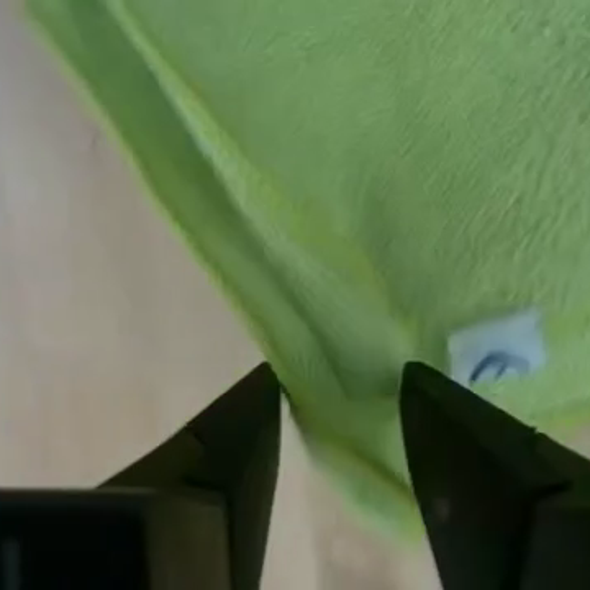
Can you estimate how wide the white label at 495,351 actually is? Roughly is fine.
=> ~15 mm.
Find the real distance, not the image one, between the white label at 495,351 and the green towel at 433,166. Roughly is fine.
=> ~48 mm.
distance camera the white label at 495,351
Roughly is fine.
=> ~131 mm.
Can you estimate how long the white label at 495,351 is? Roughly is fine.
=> ~22 mm.
